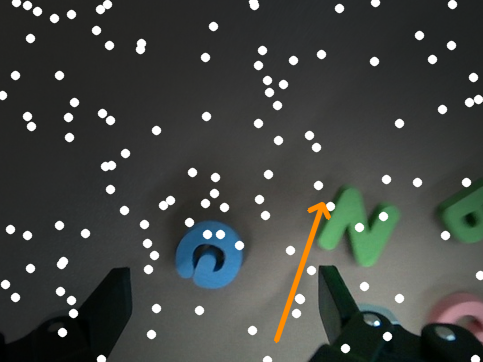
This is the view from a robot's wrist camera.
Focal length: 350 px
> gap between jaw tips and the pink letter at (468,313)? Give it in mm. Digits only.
122
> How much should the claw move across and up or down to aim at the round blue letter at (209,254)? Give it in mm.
7 to the left / 8 up
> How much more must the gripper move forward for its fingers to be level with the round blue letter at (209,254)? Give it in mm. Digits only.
5
